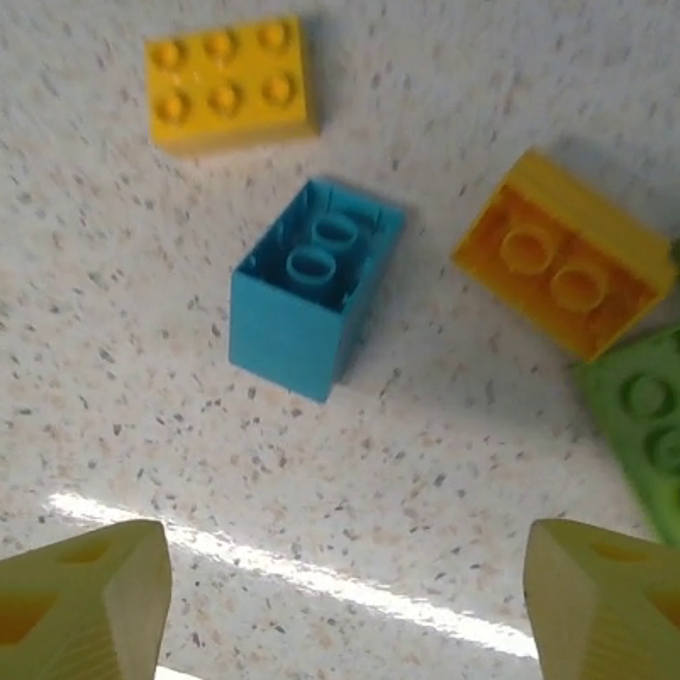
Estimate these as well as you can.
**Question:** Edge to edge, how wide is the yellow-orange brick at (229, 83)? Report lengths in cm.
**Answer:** The estimated width of the yellow-orange brick at (229, 83) is 3.4 cm.

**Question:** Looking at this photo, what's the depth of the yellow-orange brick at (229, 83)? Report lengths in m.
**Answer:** The range from the camera to the yellow-orange brick at (229, 83) is 0.193 m.

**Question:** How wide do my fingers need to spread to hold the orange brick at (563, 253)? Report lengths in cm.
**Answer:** In reality, the orange brick at (563, 253) is 4.6 cm wide.

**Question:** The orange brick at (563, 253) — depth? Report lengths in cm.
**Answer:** The orange brick at (563, 253) lies at roughly 16.7 cm from the camera.

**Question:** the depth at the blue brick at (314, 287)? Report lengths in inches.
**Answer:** The estimated depth of the blue brick at (314, 287) from the camera is 6.8 in.

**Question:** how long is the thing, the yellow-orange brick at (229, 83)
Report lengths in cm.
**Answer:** At its longest, the yellow-orange brick at (229, 83) measures roughly 4.8 cm.

